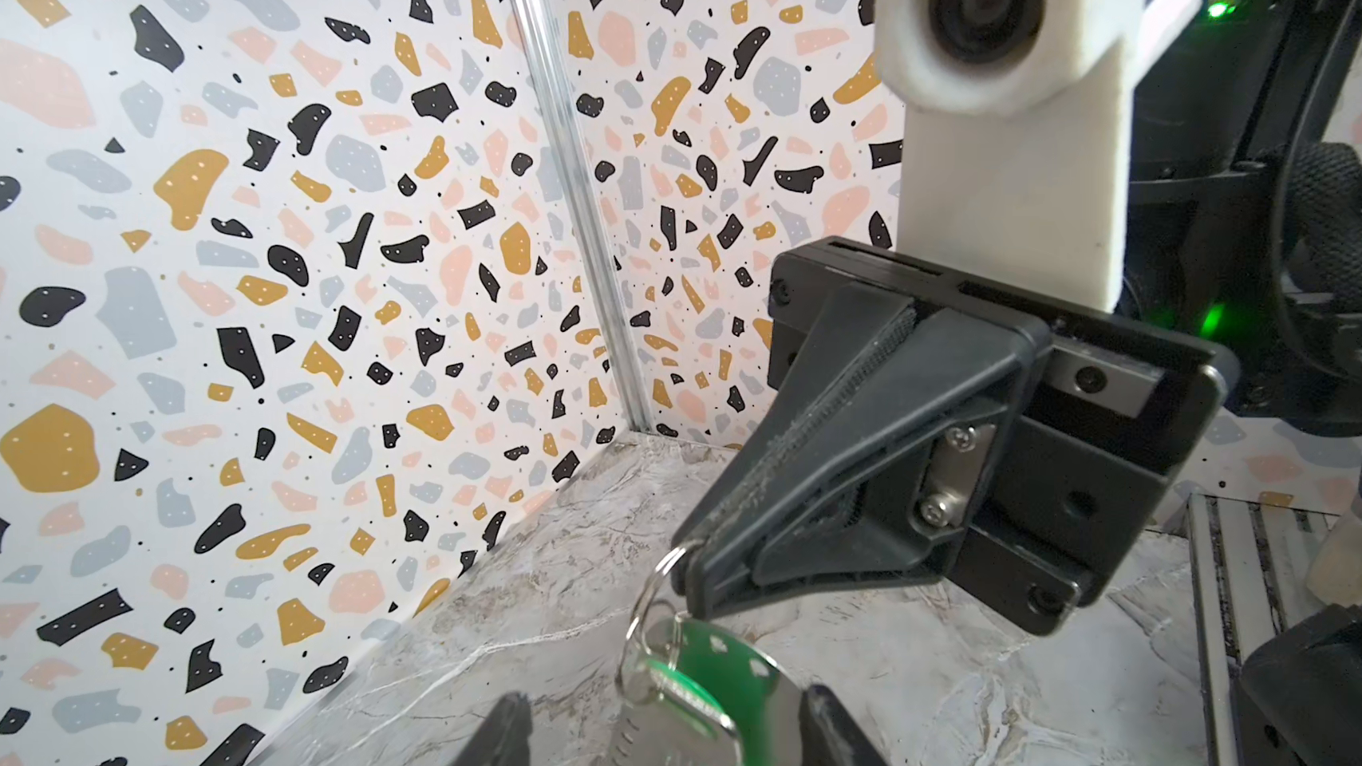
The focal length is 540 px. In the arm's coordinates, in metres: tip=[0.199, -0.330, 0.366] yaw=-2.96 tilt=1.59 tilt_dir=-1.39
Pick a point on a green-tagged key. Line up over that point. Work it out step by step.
Green-tagged key: at (701, 702)
Where the gripper would land: (657, 734)
Gap right in the image ≈ 0.008 m
Gap up in the image ≈ 0.004 m
Image right, in the arm's axes = (cos(yaw), sin(yaw)) = (cos(-2.96), sin(-2.96)) = (-0.984, -0.181)
Image up, in the arm's axes = (-sin(yaw), cos(yaw)) = (0.181, -0.984)
Move = gap right × image right + gap up × image up = 0.008 × (-0.984, -0.181) + 0.004 × (0.181, -0.984) = (-0.007, -0.005) m
New position = tip + move = (0.199, -0.330) + (-0.007, -0.005) = (0.192, -0.335) m
Distance to move = √((-0.007)² + (-0.005)²) = 0.009 m
Lined up already (within 0.02 m)? 0.009 < 0.02, so yes
